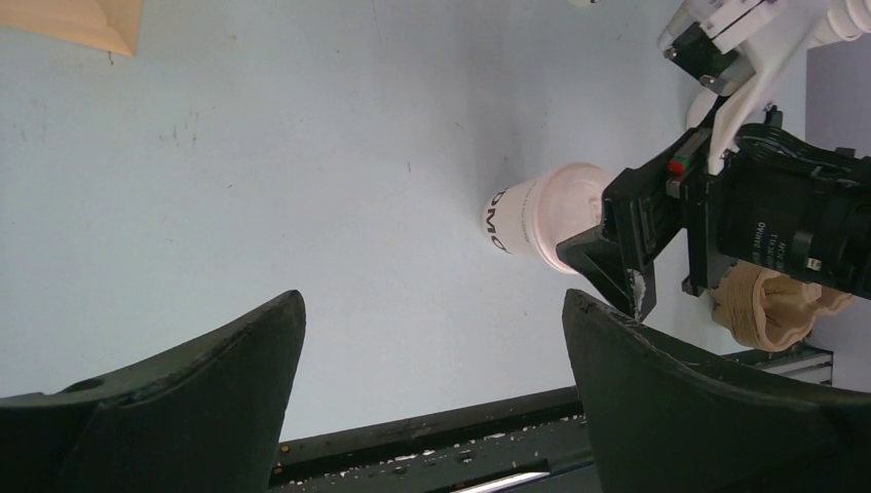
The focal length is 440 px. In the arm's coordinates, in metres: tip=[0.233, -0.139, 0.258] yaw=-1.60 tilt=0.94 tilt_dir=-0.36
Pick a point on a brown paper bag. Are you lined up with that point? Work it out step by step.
Brown paper bag: pixel (95, 23)
Going straight down, the gripper lands at: (319, 267)
Error right in the picture ≈ -0.144 m
Error up in the picture ≈ 0.159 m
Picture right, in the arm's axes = (cos(yaw), sin(yaw)) = (cos(-1.60), sin(-1.60)) = (-0.029, -1.000)
Picture up, in the arm's axes = (-sin(yaw), cos(yaw)) = (1.000, -0.029)
Move = error right * picture right + error up * picture up = -0.144 * (-0.029, -1.000) + 0.159 * (1.000, -0.029) = (0.163, 0.139) m
Goal = tip + move = (0.233, -0.139) + (0.163, 0.139) = (0.396, 0.000) m
Distance to move = sqrt(0.163^2 + 0.139^2) = 0.214 m
Lined up (within 0.02 m)? 0.214 >= 0.02, so no
